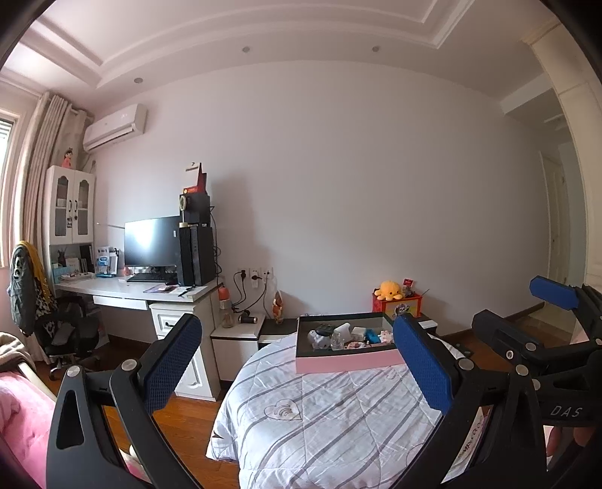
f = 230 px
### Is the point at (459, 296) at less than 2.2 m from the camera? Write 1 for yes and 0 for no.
1

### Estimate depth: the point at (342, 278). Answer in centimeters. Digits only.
161.2

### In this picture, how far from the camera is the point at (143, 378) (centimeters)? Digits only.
6.1

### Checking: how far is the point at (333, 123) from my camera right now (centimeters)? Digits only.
157.9

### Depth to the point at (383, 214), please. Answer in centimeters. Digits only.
159.6

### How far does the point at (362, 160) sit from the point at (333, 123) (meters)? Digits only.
0.367

